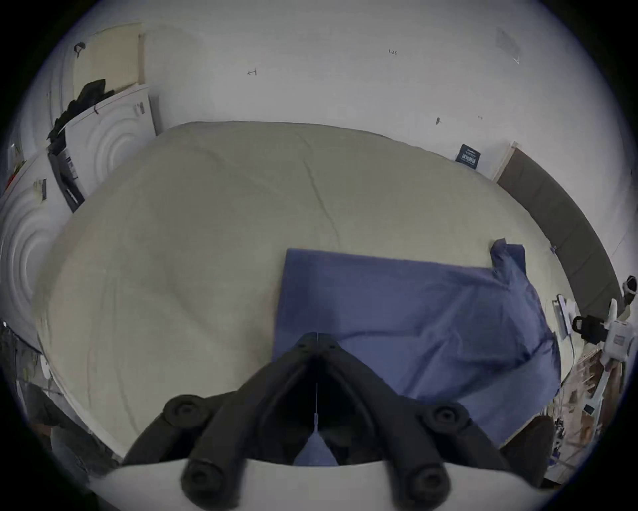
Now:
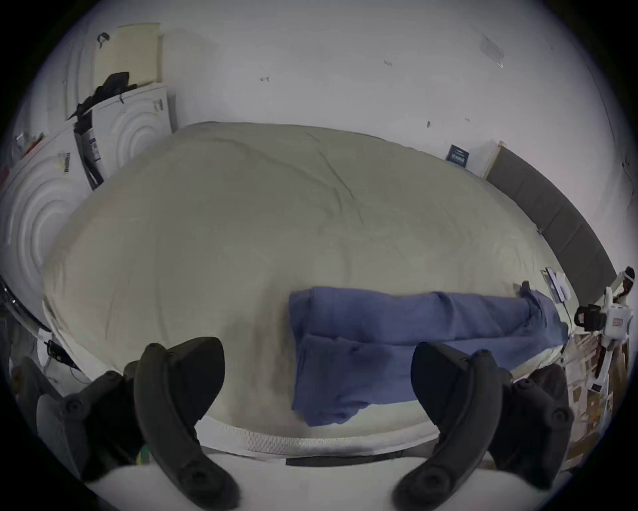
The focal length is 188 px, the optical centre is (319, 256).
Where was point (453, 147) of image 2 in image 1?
[463, 146]
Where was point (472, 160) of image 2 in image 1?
[483, 161]
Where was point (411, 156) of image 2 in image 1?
[419, 160]
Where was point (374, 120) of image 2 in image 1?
[377, 116]
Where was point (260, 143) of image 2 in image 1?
[237, 154]
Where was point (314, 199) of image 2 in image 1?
[287, 250]
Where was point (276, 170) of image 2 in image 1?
[246, 199]
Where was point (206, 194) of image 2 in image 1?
[162, 242]
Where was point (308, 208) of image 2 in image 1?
[277, 267]
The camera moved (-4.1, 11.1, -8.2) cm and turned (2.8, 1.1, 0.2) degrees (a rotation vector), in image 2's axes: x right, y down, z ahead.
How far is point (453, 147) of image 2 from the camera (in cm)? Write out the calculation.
Same point in image 1: (463, 146)
Lens distortion: too large to triangulate
Depth by eye ≈ 90.5 cm
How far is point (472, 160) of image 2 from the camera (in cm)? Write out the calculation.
Same point in image 1: (483, 161)
Lens distortion: too large to triangulate
Depth by eye ≈ 93.6 cm
